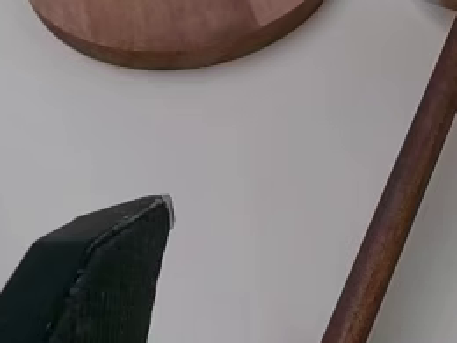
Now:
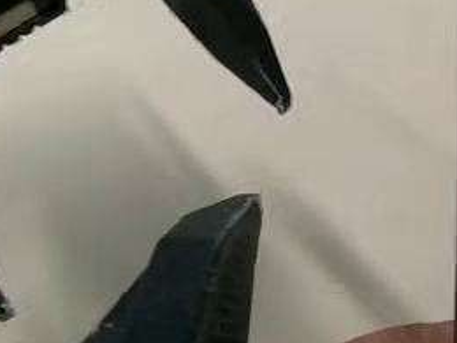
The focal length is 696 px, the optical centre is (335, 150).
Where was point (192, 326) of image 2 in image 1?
on the gripper
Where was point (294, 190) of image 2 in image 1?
out of view
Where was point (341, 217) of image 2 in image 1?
out of view
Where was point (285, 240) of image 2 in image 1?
out of view
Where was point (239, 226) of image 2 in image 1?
on the gripper
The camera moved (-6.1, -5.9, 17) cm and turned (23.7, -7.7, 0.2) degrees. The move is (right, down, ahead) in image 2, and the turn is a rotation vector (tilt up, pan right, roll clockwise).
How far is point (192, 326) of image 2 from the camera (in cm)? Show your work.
Same point in image 1: it moves with the camera, so can't triangulate
Estimated depth ≈ 6.5 cm
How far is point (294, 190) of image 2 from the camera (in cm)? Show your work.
Same point in image 1: out of view, so can't triangulate
Estimated depth ≈ 28.1 cm
